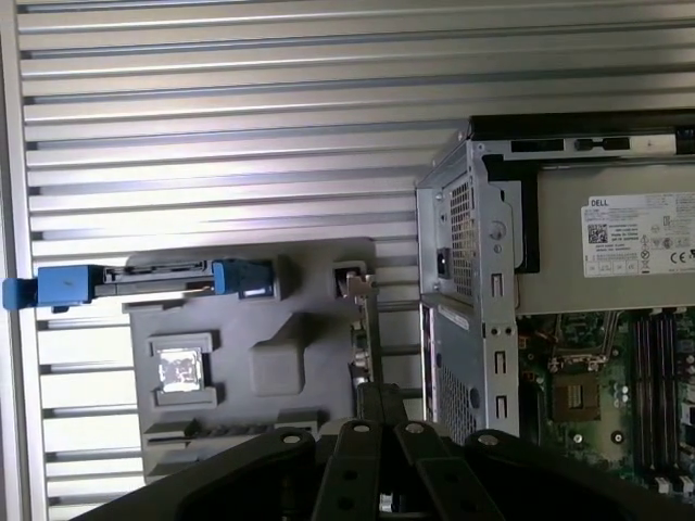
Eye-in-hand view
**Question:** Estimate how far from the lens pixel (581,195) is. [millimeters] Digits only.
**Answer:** 223

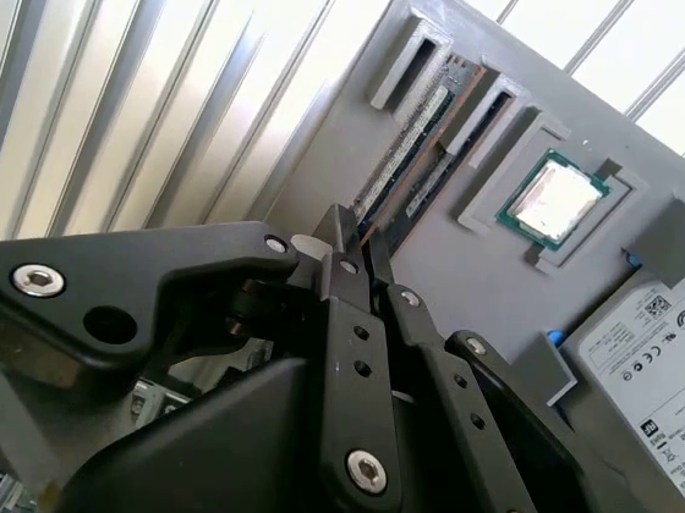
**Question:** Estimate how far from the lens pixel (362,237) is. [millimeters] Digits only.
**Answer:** 150

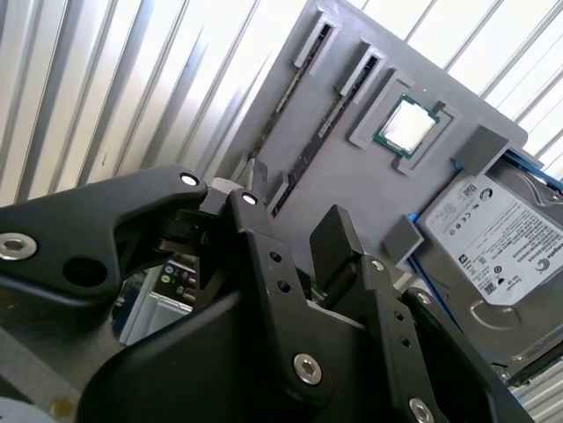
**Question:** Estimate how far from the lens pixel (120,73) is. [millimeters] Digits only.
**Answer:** 247

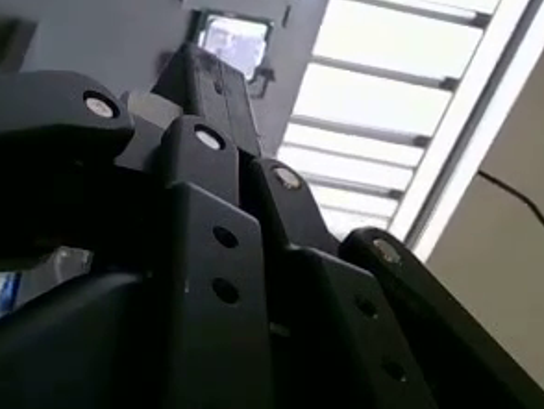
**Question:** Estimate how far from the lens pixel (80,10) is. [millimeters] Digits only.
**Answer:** 352

